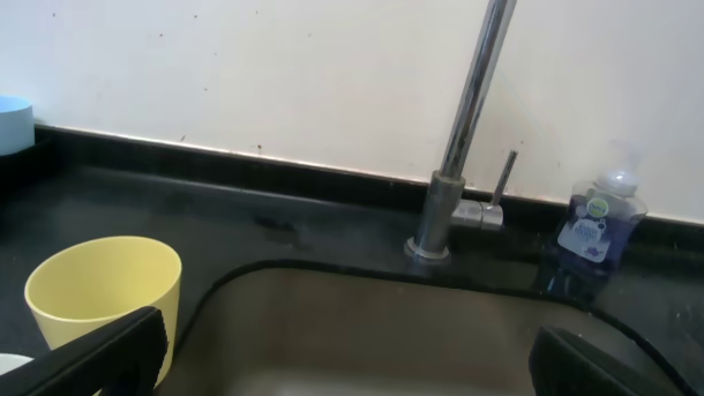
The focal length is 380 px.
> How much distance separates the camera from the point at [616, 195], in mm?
About 433 millimetres
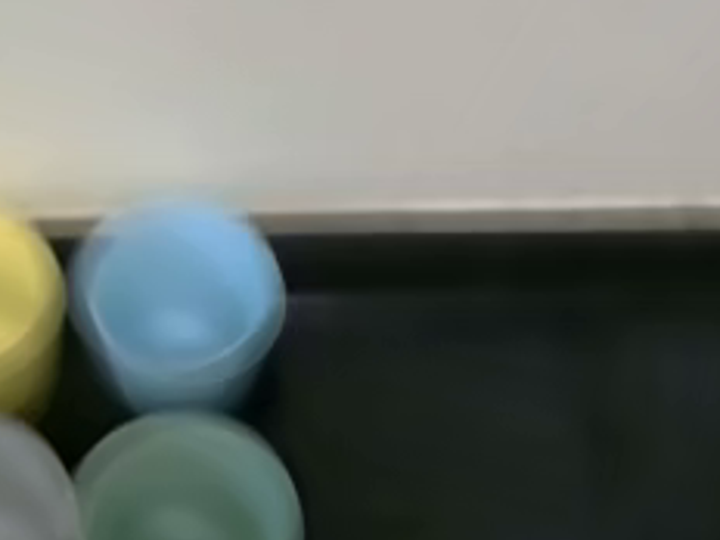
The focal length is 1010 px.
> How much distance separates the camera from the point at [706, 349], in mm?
About 527 millimetres
